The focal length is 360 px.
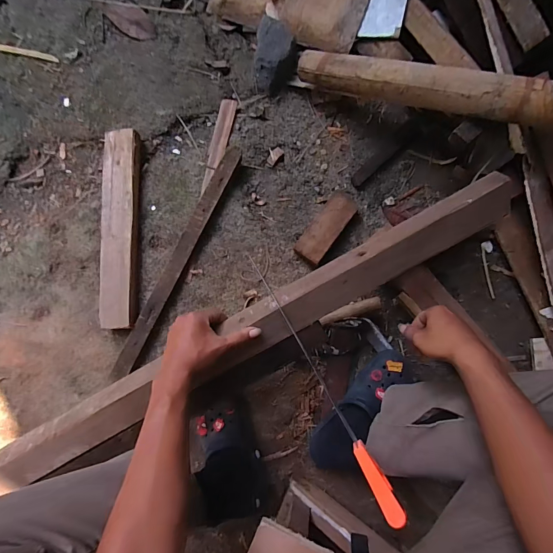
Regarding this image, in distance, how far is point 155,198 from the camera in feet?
2.544

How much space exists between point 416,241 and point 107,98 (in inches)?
28.37

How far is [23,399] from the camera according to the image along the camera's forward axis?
72.1 centimetres

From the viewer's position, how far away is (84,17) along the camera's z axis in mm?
855

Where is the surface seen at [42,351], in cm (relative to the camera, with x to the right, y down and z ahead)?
(-46.5, 15.5, 73.2)

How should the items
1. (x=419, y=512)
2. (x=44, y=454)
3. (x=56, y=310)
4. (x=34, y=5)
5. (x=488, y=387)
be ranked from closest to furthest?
(x=488, y=387), (x=44, y=454), (x=419, y=512), (x=56, y=310), (x=34, y=5)

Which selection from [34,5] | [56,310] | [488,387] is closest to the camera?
[488,387]

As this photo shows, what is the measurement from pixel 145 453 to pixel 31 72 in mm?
862

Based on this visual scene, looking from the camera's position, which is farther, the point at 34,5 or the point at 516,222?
the point at 34,5

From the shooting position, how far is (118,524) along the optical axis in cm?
32.1

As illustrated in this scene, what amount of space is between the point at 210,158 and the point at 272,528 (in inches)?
27.09

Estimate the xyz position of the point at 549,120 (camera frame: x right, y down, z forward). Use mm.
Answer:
(409, -230, 533)

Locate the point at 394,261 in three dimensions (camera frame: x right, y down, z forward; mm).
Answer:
(187, -20, 552)

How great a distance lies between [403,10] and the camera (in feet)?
2.353

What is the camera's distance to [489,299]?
699mm

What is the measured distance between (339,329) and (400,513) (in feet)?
1.118

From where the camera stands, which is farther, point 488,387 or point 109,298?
point 109,298

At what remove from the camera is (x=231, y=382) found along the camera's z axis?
25.36 inches

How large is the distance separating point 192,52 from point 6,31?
1.325ft

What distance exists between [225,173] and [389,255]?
0.380 metres

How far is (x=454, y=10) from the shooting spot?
2.383 feet

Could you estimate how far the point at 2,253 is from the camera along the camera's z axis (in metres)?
0.778

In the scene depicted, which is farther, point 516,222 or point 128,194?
point 128,194
